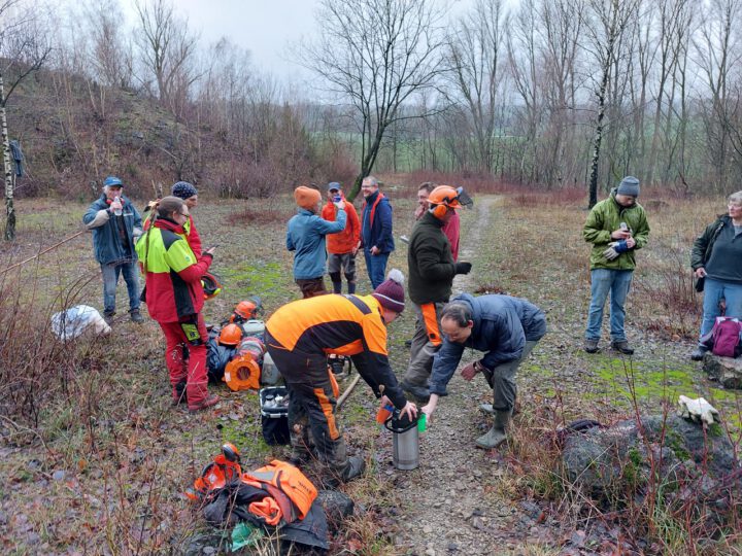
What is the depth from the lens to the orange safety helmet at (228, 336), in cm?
547.3
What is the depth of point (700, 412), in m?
3.54
